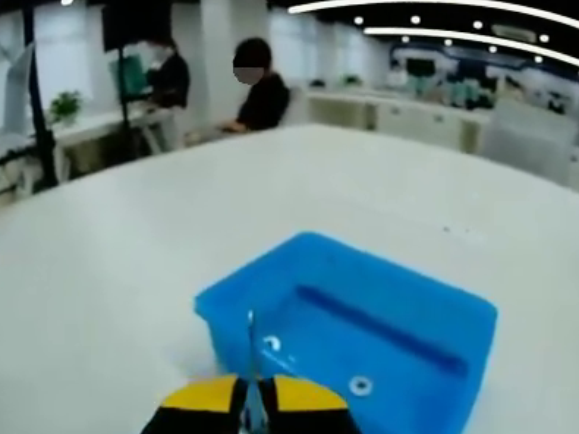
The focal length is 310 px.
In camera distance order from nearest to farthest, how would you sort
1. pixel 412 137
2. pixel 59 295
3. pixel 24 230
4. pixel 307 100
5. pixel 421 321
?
pixel 421 321, pixel 59 295, pixel 24 230, pixel 412 137, pixel 307 100

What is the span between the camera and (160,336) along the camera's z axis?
0.213m

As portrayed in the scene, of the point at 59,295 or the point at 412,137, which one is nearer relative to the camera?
the point at 59,295

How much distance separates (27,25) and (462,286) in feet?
3.577

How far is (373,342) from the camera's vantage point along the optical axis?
8.40 inches

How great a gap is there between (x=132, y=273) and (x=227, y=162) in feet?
1.374

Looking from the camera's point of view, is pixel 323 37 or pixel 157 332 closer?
pixel 157 332

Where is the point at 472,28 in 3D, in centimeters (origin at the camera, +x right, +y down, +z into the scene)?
(314.8, -309.5, 376.7)

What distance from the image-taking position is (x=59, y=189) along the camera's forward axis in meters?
0.544

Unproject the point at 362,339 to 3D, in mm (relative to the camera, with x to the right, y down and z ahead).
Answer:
(57, 91, 217)

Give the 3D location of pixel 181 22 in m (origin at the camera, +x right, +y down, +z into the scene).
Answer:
(-1.508, -2.902, 3.715)

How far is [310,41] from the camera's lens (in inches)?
194.74

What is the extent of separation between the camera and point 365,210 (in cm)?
43.3

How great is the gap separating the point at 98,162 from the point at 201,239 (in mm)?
2460

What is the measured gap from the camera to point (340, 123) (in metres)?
3.681

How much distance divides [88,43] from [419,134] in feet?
13.324

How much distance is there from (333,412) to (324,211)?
1.182 feet

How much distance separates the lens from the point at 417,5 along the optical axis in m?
4.132

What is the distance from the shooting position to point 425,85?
4.543 m

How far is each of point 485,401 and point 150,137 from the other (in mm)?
2335

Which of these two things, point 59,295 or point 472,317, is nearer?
point 472,317

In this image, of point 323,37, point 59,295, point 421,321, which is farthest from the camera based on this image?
point 323,37

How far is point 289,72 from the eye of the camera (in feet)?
16.189
